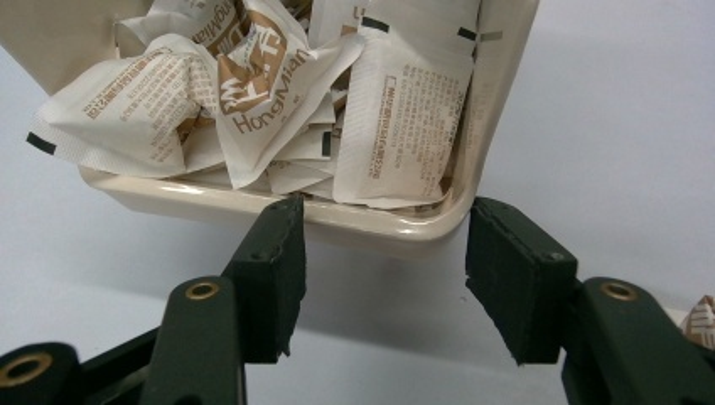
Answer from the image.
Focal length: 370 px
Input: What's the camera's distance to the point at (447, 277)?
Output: 15.0 cm.
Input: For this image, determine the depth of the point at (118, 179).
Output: 11.5 cm.
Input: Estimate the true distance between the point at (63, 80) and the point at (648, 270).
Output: 20.8 cm.
